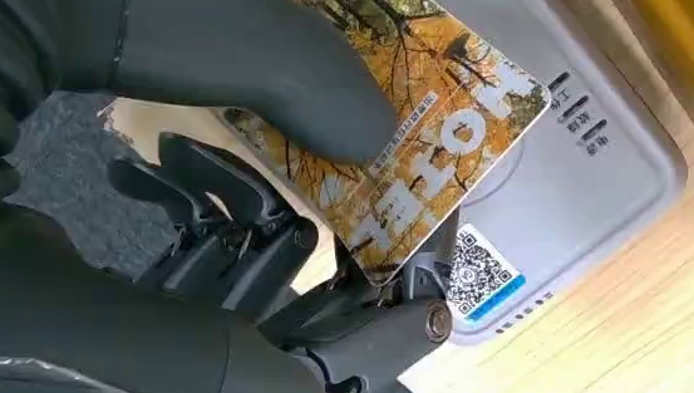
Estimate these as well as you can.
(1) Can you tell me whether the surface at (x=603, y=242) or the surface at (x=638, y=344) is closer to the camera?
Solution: surface at (x=603, y=242)
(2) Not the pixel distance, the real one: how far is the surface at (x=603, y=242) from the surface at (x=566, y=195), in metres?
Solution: 0.017
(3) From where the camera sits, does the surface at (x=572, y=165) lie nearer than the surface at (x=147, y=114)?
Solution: yes
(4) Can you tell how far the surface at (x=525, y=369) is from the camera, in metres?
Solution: 0.182
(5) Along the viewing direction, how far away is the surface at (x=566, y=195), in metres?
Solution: 0.143
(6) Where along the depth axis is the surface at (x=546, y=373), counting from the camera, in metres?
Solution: 0.182
